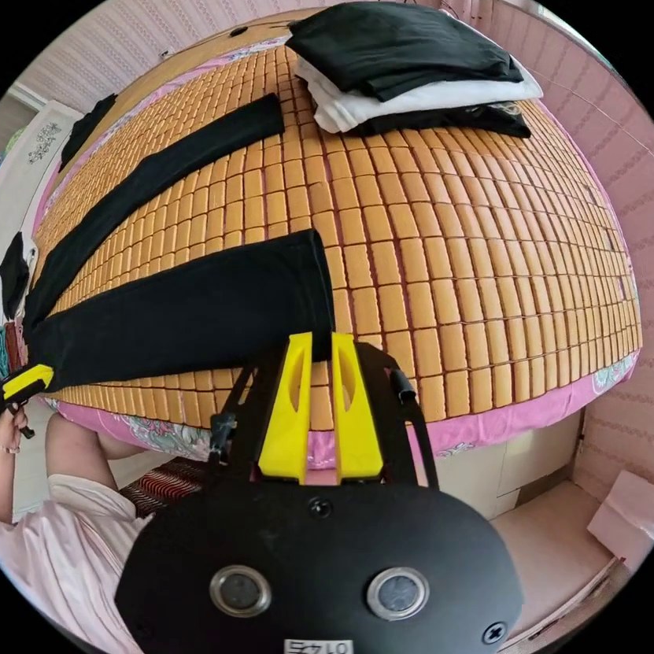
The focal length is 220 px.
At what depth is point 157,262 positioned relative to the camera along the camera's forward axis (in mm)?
192

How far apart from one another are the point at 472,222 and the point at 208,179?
0.269 meters

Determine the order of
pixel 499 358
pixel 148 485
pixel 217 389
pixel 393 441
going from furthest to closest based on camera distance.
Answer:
pixel 148 485
pixel 217 389
pixel 499 358
pixel 393 441

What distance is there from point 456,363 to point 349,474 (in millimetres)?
129

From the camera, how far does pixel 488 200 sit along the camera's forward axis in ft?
0.514

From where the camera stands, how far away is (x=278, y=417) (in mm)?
72

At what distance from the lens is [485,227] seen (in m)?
0.155

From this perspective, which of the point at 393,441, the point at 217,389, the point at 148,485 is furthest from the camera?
the point at 148,485

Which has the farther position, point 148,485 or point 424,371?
point 148,485

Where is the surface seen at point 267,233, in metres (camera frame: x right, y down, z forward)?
(-0.052, -0.082, 0.178)

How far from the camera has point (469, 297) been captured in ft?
0.495

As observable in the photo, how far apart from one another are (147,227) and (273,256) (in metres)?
0.191

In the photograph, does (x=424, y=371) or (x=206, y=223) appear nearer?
(x=424, y=371)

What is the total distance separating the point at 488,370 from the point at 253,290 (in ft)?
0.640

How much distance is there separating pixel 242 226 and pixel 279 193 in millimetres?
45

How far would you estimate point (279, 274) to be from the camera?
0.164m

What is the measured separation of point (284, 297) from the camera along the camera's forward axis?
6.42 inches

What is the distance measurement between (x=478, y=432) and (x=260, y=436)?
7.07 inches

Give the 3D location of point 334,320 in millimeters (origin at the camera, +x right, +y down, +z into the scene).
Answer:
(5, -5, 161)

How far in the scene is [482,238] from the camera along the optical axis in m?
0.155

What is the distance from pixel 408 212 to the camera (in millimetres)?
161

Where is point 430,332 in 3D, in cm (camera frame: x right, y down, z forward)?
(7.6, 0.3, 15.2)
